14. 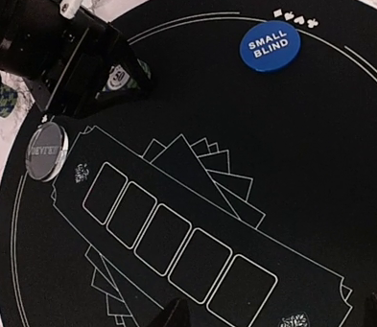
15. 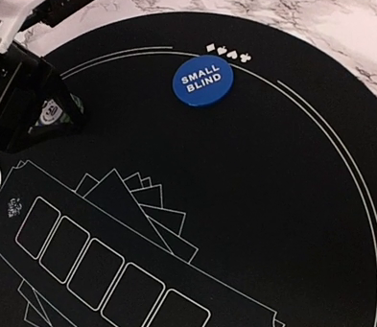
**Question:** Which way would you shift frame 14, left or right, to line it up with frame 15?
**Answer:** Left.

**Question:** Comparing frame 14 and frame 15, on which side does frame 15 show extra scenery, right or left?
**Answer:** Right.

